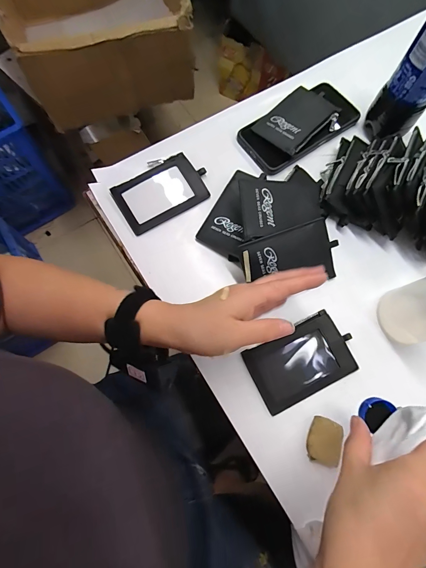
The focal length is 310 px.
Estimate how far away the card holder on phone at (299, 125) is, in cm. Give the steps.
Opposite edges: (269, 143), (319, 94)
Real span across the line of sight: about 9.6 cm
Apparent span = sqrt((319 - 269)^2 + (143 - 94)^2) = 70 px
Depth = focal length * real span / apparent span = 310 * 9.6 / 70 = 42.5 cm
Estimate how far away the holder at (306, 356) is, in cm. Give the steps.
Opposite edges: (254, 384), (350, 334)
Real span across the line of sight: about 11.9 cm
Apparent span = sqrt((350 - 254)^2 + (384 - 334)^2) = 108 px
Depth = focal length * real span / apparent span = 310 * 11.9 / 108 = 34.2 cm
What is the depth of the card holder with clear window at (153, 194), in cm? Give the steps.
Opposite edges: (121, 213), (205, 169)
Real span across the line of sight: about 12.1 cm
Apparent span = sqrt((205 - 121)^2 + (213 - 169)^2) = 95 px
Depth = focal length * real span / apparent span = 310 * 12.1 / 95 = 39.5 cm
